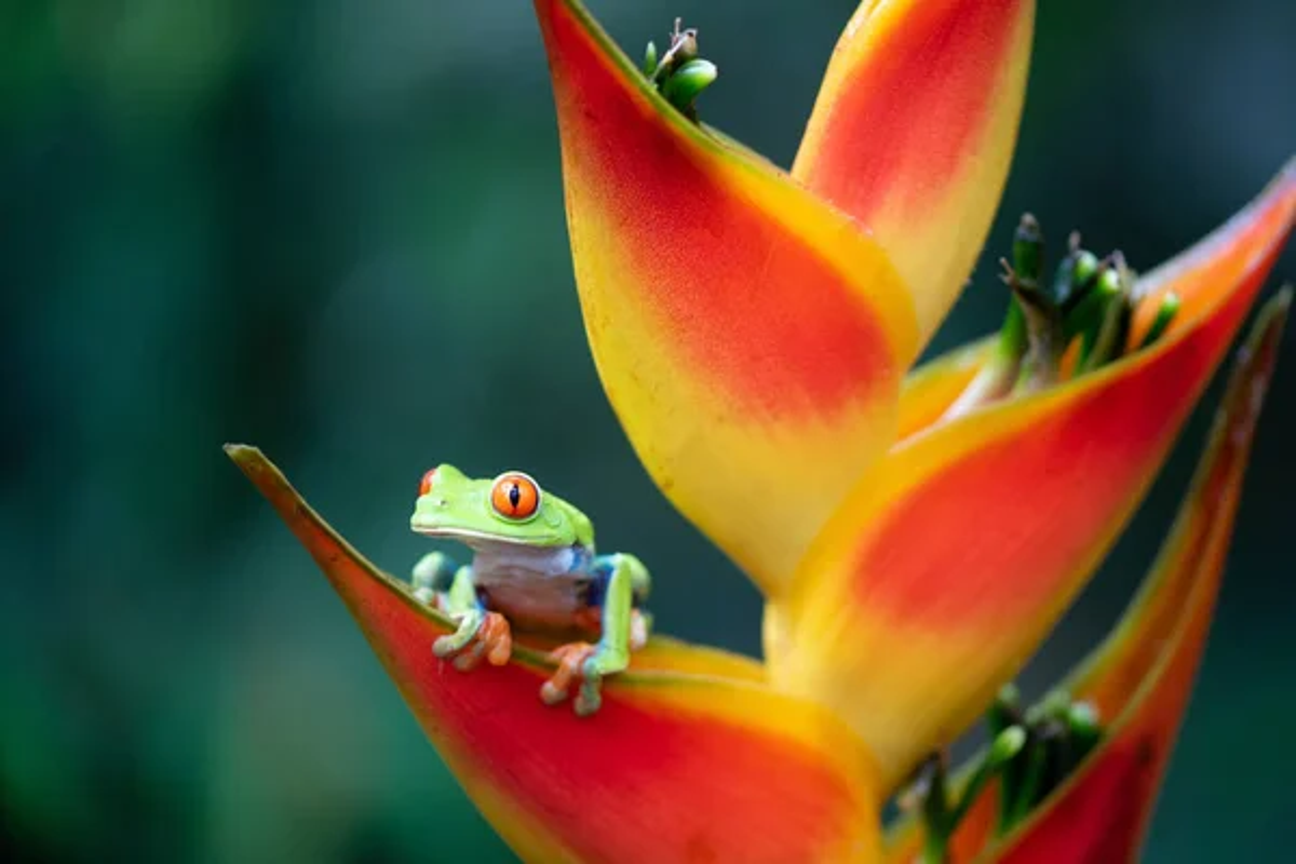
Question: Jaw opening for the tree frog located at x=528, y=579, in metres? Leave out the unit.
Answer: 0.023

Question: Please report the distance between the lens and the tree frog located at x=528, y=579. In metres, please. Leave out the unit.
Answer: 0.273

